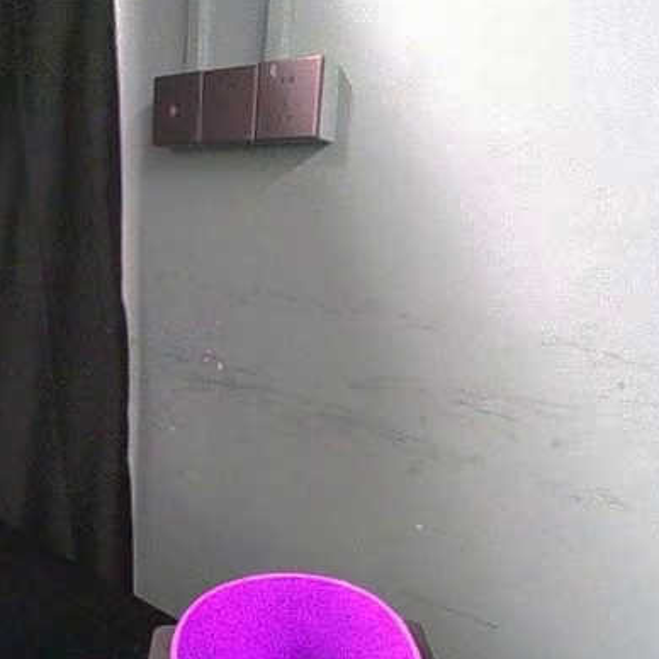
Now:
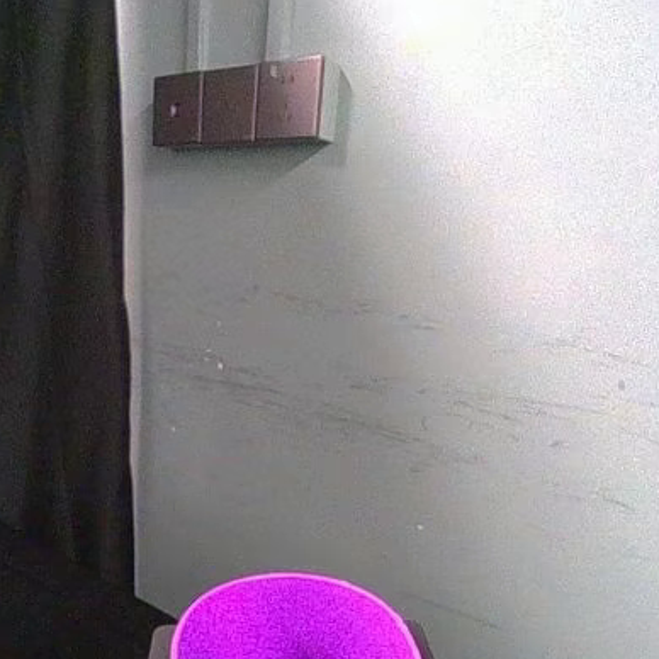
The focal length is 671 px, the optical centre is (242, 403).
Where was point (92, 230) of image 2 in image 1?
[91, 229]
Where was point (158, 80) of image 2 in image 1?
[158, 80]
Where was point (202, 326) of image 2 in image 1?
[202, 326]
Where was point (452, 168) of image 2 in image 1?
[452, 168]
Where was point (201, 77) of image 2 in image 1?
[200, 77]
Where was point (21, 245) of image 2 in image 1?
[20, 245]
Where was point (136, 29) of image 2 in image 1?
[135, 29]
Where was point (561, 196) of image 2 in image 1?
[560, 196]
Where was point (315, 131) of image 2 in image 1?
[315, 131]
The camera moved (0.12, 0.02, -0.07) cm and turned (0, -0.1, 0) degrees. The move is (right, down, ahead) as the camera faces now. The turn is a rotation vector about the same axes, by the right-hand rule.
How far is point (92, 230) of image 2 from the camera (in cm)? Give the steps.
Same point in image 1: (91, 229)
Lens distortion: small
Without the rotation = (91, 229) rotated by (0, 0.1, 0) degrees = (92, 229)
Shift in y = 229 − 230 = -1 px, too small to triangulate
Depth by eye ≈ 96.7 cm
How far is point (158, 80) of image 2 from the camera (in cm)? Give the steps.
Same point in image 1: (158, 80)
Lens distortion: small
Without the rotation = (158, 80) rotated by (0, 0.1, 0) degrees = (159, 80)
Shift in x = 159 − 158 = 1 px, too small to triangulate
Depth by eye ≈ 88.7 cm
